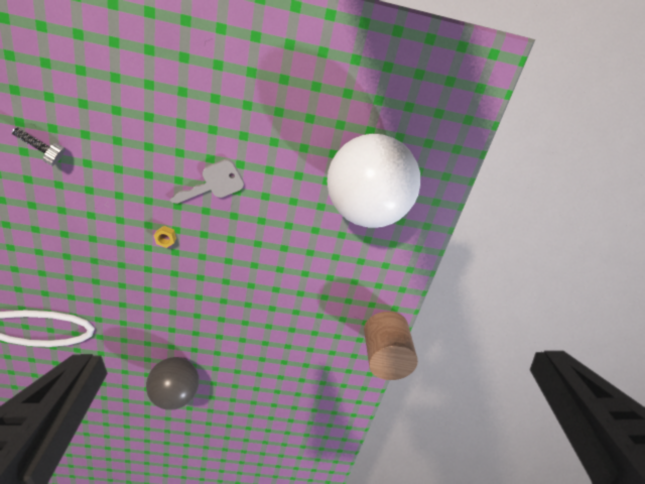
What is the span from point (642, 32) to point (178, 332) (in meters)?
1.36

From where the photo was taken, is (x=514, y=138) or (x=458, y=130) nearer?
(x=458, y=130)

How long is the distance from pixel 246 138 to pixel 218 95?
0.03 meters

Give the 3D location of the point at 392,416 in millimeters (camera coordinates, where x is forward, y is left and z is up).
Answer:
(1898, -309, -773)

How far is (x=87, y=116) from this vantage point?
26.9cm

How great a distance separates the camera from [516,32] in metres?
1.11

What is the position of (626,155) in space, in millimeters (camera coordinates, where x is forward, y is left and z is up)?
(1284, -908, 258)

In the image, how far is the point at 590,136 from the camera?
49.28 inches

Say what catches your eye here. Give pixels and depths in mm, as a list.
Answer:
- ball (373,180): 237 mm
- nut (162,240): 314 mm
- cylinder (390,346): 322 mm
- key (215,182): 290 mm
- bolt (50,151): 268 mm

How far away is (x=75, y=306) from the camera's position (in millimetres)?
348

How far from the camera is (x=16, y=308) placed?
0.35m

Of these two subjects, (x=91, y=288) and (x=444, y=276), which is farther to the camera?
(x=444, y=276)

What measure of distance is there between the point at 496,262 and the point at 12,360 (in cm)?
140.3

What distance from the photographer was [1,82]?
0.847 ft

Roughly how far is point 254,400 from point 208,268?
0.16 meters

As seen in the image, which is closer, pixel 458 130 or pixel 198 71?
pixel 198 71

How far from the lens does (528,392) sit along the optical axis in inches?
72.04

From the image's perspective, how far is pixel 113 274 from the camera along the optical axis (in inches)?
13.09
